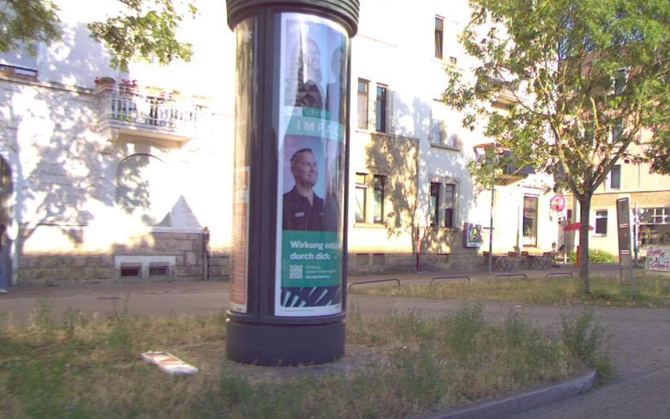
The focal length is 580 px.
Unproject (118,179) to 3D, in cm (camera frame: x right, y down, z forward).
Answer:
(-607, -79, 1647)

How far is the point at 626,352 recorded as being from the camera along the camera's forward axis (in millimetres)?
8122

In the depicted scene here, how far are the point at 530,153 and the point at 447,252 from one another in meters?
7.35

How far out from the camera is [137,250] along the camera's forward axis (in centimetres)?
1641

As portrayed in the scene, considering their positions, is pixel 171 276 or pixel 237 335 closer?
pixel 237 335

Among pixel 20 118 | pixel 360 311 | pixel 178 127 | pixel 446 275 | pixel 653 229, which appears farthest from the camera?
pixel 653 229

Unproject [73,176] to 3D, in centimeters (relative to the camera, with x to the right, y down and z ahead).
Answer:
(-690, -82, 1558)

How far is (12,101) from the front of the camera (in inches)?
581

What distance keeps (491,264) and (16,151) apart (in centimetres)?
1713

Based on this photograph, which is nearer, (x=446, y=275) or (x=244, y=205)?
(x=244, y=205)

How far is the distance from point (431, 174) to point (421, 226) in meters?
2.18

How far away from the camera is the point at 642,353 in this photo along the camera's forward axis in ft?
26.4

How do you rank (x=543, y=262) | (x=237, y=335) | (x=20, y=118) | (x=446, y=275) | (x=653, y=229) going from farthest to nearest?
(x=653, y=229) > (x=543, y=262) > (x=446, y=275) > (x=20, y=118) > (x=237, y=335)

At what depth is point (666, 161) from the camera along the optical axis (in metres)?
15.9

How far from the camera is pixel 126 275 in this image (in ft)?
63.9

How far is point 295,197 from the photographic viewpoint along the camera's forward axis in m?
6.78

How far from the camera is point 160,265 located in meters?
16.9

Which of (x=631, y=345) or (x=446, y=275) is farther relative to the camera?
(x=446, y=275)

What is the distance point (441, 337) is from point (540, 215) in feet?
74.5

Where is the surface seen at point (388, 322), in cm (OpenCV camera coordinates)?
(88, 180, 947)

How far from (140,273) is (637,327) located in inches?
499

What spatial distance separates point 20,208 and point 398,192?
12952 millimetres

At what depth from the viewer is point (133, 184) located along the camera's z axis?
54.9 ft
